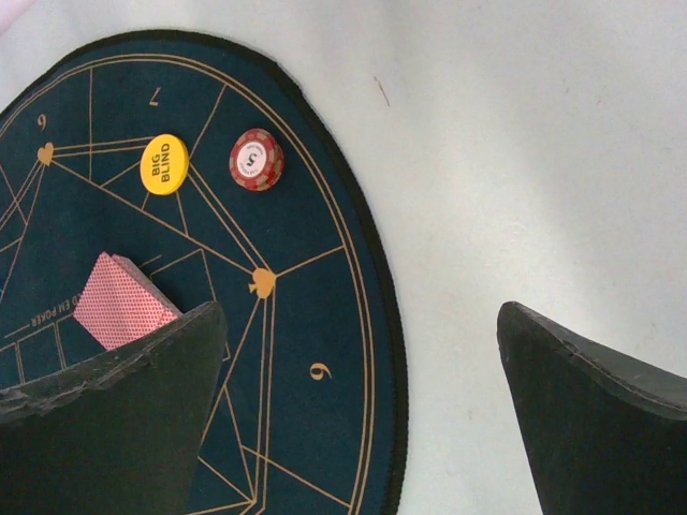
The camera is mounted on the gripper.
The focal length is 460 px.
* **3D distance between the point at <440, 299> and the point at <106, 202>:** 31.3 centimeters
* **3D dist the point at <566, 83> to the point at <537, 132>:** 3.2 centimeters
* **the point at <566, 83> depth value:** 26.1 centimeters
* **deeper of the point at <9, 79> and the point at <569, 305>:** the point at <9, 79>
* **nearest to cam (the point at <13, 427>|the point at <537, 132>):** the point at <13, 427>
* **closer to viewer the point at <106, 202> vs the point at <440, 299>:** the point at <440, 299>
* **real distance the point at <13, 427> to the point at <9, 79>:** 59.2 centimeters
